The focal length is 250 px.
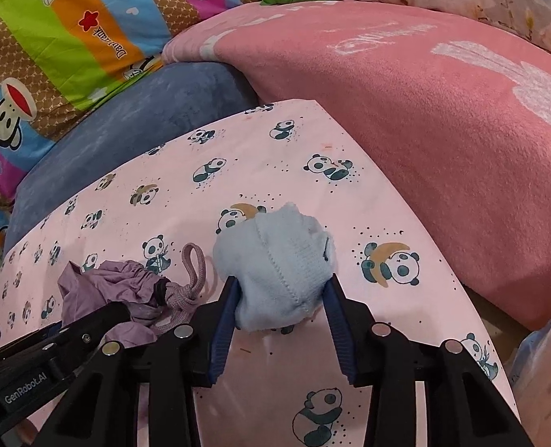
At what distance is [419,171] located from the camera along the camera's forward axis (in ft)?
0.773

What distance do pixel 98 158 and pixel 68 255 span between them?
0.856ft

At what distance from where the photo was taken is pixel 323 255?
11.3 cm

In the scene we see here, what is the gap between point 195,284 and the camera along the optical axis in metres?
0.143

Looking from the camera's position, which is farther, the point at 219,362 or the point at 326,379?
the point at 326,379

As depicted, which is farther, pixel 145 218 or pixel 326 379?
pixel 145 218

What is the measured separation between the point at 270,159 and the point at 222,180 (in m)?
0.042

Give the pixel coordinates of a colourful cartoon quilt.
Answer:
(58,52)

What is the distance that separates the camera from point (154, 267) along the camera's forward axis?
16.1cm

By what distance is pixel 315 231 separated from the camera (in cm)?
12.0

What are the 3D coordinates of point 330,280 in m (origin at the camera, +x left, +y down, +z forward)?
(-0.024, 0.025, 0.106)

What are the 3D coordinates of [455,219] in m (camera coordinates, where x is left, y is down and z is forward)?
(-0.195, -0.004, 0.223)

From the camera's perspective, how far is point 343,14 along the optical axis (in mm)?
370

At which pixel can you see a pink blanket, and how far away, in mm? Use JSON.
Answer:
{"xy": [442, 133], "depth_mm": 183}

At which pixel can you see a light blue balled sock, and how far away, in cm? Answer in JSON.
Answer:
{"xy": [276, 270], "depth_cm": 10.5}

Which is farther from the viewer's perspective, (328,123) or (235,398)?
(328,123)

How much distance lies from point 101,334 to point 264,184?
148 mm

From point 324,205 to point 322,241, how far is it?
1.95 inches

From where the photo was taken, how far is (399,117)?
0.701ft

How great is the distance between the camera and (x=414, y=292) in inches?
4.50
